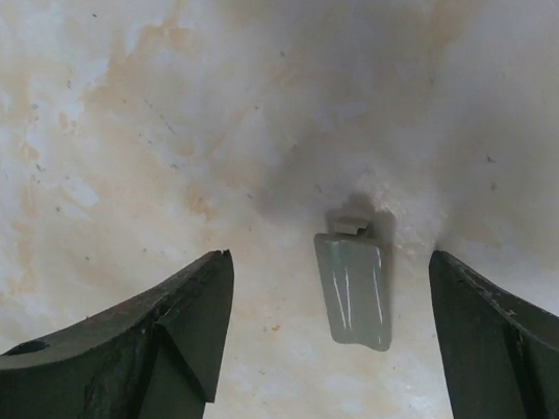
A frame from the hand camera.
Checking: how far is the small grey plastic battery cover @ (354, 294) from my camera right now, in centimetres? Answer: about 16.0 centimetres
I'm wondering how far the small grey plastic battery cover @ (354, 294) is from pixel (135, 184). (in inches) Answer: about 3.7 inches
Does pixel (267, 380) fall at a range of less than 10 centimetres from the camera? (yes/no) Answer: no
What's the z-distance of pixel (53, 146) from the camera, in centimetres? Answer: about 19.0 centimetres
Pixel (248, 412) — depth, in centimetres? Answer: about 23.2 centimetres
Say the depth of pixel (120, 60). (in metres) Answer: about 0.157 metres
